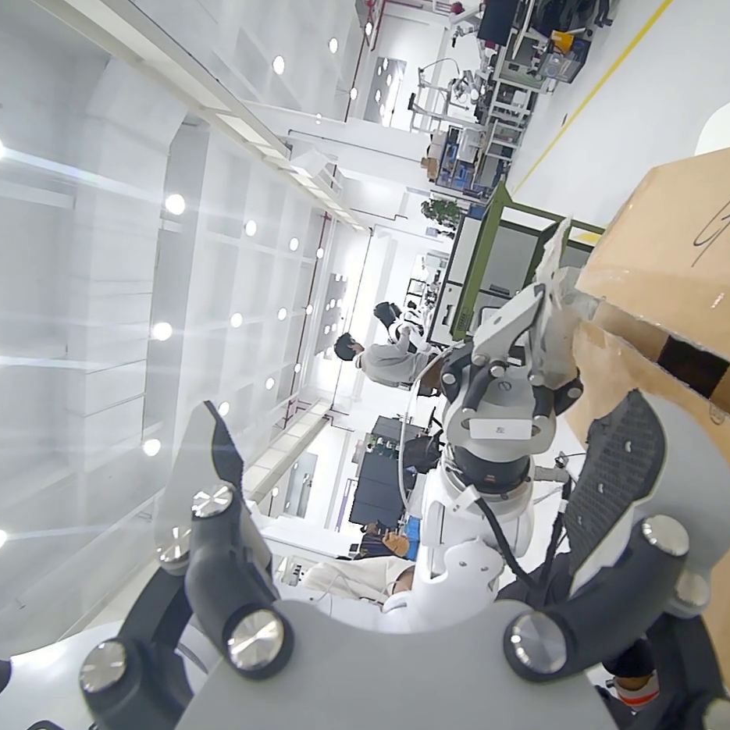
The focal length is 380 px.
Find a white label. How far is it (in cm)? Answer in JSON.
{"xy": [481, 429], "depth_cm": 24.5}
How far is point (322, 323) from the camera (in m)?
6.499
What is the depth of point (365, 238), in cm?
630.8
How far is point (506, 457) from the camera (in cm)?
25.1
